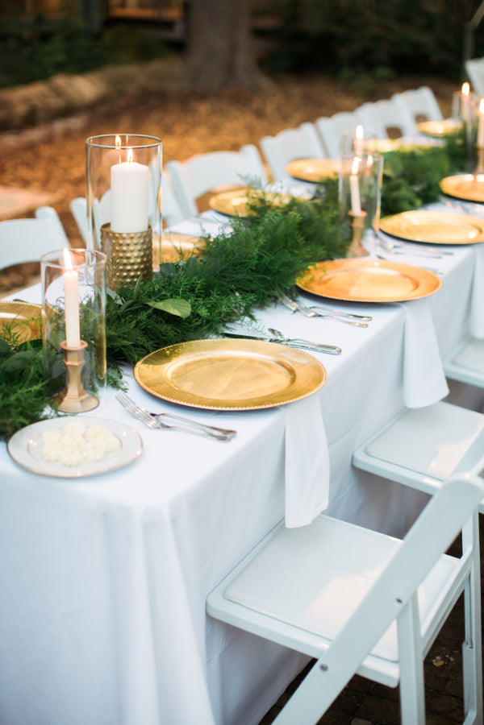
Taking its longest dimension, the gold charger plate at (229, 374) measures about 12.6in.
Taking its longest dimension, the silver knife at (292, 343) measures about 8.5in.
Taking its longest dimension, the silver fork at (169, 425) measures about 7.4in.
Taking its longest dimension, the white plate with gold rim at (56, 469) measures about 7.7in.
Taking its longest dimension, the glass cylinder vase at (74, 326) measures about 9.9in.
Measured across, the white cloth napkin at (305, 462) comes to 2.8in.
